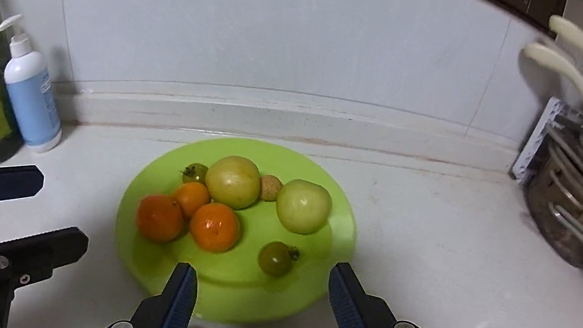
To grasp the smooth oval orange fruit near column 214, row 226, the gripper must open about 4.1 centimeters.
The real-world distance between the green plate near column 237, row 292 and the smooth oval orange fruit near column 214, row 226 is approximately 5.6 centimeters.
